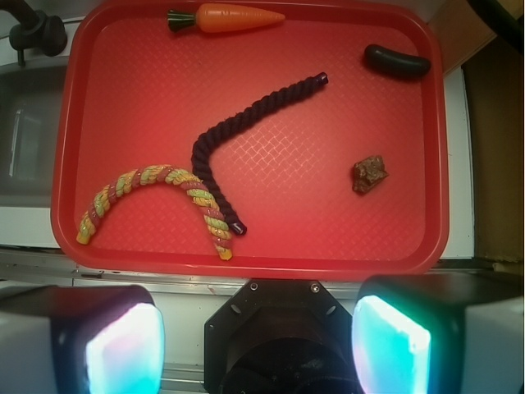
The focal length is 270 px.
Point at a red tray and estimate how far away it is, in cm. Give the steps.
Pixel: (148, 86)
Edges: (58, 140), (445, 140)
Size in the image = 445 - 58 = 387 px
Actual size ~ 40.2 cm
Distance = focal length * actual size / size in the image = 270 * 40.2 / 387 = 28.0 cm
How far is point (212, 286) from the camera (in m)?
0.27
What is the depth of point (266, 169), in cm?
27.9
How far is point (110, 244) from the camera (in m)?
0.27
